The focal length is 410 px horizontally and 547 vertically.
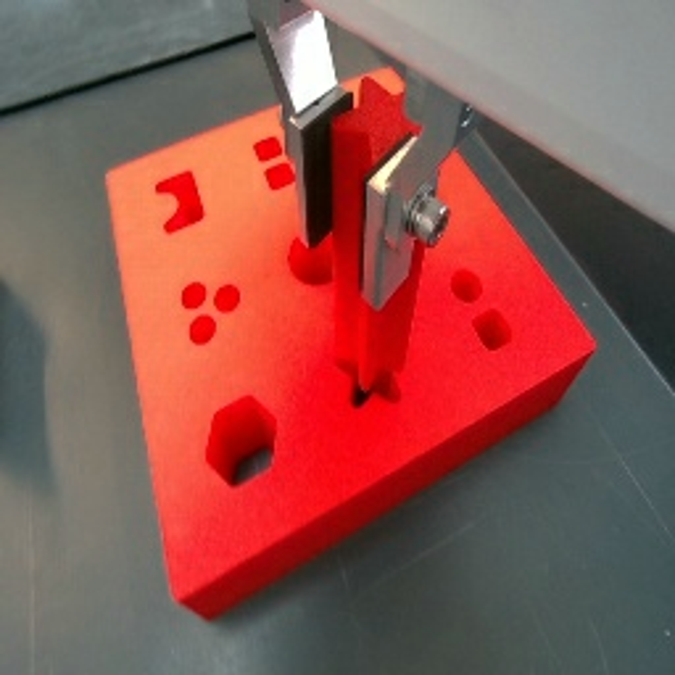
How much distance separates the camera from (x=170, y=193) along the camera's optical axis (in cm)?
28.8

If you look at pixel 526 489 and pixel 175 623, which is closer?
pixel 175 623

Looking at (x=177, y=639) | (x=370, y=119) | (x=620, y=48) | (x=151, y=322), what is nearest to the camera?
(x=620, y=48)

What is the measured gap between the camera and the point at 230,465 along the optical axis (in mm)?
233

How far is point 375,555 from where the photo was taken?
8.73 inches

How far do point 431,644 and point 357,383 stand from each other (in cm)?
10.4

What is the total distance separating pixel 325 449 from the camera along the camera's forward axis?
19.7 centimetres

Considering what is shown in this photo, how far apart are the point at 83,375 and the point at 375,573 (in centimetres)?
21.3

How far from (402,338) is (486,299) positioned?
3.07 inches

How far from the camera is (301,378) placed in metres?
0.213

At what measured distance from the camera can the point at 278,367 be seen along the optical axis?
0.216 m

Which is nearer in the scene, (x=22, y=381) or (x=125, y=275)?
(x=125, y=275)

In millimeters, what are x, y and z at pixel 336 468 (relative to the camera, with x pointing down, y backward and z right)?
(46, -193, 3)

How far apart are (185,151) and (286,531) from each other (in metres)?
0.217

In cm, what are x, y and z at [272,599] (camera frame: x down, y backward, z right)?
(10.3, -21.4, -3.0)

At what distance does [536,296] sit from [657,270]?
0.090 m

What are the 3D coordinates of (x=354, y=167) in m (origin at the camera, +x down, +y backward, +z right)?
(-0.041, -0.133, 0.008)

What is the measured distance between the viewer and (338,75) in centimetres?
41.8

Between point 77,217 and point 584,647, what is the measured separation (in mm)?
411

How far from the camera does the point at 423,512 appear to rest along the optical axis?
231 mm

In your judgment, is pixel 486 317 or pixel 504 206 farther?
pixel 504 206

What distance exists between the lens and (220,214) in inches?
10.46

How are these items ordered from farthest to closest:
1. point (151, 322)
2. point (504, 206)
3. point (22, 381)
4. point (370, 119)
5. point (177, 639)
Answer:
point (504, 206) > point (22, 381) > point (151, 322) > point (177, 639) > point (370, 119)
